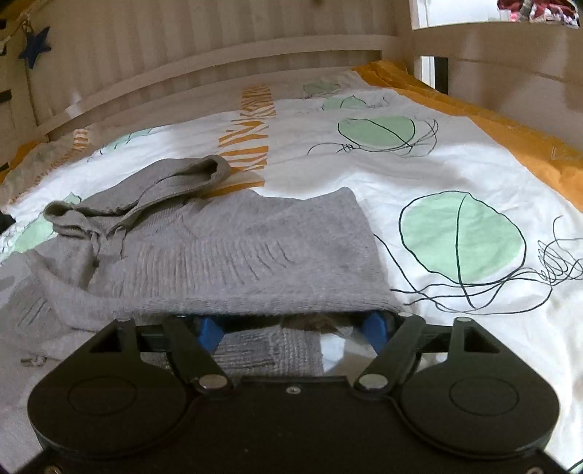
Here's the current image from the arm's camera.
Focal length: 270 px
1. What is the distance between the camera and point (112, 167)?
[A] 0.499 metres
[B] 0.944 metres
[A] 0.499 metres
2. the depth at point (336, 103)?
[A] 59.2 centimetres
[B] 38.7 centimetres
[A] 59.2 centimetres
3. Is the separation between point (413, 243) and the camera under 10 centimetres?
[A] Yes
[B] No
[B] No
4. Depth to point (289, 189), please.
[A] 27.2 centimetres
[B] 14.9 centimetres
[A] 27.2 centimetres
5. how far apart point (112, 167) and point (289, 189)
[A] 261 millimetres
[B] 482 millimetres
[B] 482 millimetres
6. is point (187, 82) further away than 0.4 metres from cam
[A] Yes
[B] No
[A] Yes
